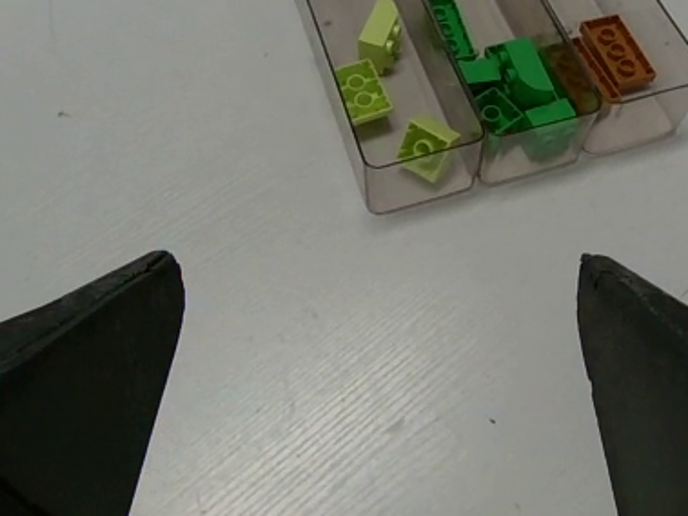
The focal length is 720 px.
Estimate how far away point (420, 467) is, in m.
0.40
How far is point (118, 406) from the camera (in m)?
0.12
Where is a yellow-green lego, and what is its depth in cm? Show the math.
Position in the image: (382, 29)
Opposite edges: (371, 60), (397, 8)
Size in pixels = sqrt((397 - 371)**2 + (60 - 8)**2) = 58 px
Physical size ~ 4.3 cm
Distance = focal length * physical size / size in pixels = 720 * 4.3 / 58 = 53.4 cm
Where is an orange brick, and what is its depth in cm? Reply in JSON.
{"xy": [610, 42], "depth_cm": 54.0}
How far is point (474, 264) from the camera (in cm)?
45.9
